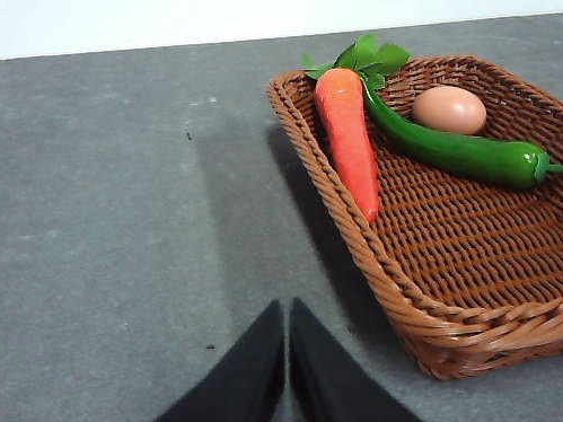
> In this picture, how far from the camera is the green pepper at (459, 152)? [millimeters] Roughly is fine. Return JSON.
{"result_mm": 370}
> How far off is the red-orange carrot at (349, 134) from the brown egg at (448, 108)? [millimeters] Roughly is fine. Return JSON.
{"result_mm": 102}
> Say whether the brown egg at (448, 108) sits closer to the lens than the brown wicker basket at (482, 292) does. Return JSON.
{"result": false}
